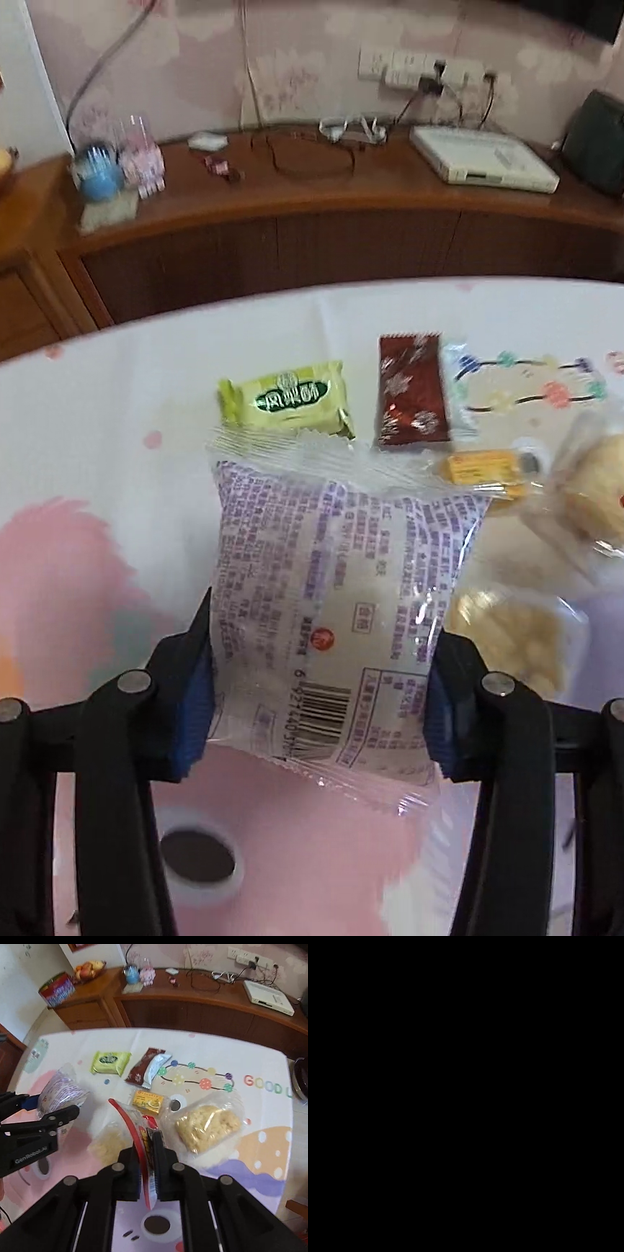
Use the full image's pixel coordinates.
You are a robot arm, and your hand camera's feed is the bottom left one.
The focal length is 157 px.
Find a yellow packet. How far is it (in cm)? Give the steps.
Position in the image: (148, 1102)
Edges: (133, 1097), (161, 1106)
Span in the image = √((161 − 133)² + (1106 − 1097)²) = 29 px
Real span ≈ 4.3 cm
Depth = focal length × real span ÷ span in the image = 157 × 4.3 ÷ 29 = 23.3 cm
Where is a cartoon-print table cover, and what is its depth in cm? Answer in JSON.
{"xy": [248, 1113], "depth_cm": 20.4}
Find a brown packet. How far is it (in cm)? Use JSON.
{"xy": [140, 1070], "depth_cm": 24.4}
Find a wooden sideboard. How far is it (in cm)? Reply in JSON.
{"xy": [197, 1011], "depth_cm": 80.3}
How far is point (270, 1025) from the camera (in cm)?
65.2
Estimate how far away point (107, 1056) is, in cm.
27.4
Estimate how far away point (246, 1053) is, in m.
0.24
